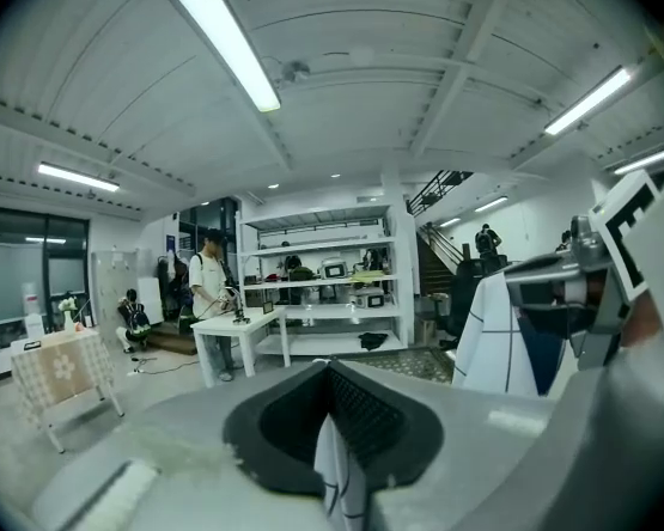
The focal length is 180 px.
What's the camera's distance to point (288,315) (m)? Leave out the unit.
2.122
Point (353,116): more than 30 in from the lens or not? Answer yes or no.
Yes
